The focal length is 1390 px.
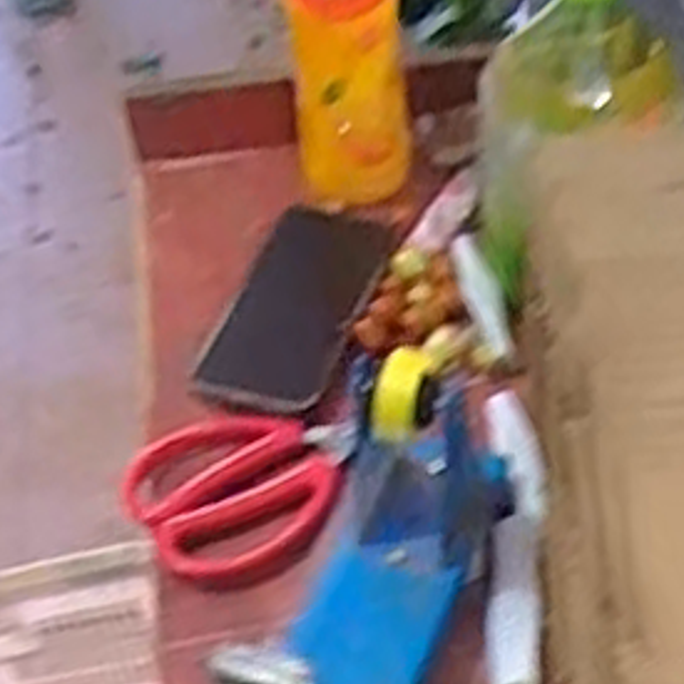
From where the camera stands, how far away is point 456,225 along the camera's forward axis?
2.669 feet

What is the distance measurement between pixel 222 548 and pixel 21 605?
2.098ft

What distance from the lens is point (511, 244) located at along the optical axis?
0.727 meters

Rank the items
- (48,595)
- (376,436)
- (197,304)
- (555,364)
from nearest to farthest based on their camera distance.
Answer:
(376,436), (555,364), (197,304), (48,595)

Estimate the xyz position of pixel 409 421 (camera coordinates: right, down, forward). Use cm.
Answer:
(2.8, 3.3, 58.0)

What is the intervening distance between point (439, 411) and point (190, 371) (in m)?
0.218

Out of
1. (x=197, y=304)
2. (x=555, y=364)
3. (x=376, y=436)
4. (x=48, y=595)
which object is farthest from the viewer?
(x=48, y=595)

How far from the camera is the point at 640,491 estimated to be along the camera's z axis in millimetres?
579

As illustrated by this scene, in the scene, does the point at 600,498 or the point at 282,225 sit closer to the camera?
the point at 600,498

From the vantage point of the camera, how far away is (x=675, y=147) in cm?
62.8

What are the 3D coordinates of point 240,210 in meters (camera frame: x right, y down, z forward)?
(-0.059, -0.077, 0.842)

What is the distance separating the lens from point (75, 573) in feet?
4.054

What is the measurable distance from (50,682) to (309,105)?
2.461 ft

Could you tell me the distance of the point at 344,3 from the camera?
2.470ft

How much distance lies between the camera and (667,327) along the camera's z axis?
0.590 metres

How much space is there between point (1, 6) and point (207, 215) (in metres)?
1.697

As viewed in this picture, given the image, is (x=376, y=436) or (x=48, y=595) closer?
(x=376, y=436)

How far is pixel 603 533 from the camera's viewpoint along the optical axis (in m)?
0.592

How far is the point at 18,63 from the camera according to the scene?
87.82 inches

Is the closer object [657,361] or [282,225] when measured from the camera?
[657,361]

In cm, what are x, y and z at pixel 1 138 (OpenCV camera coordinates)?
(-52.1, -31.0, 224.3)

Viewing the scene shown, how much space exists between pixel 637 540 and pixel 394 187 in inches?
13.71

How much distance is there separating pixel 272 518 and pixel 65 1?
186.7cm
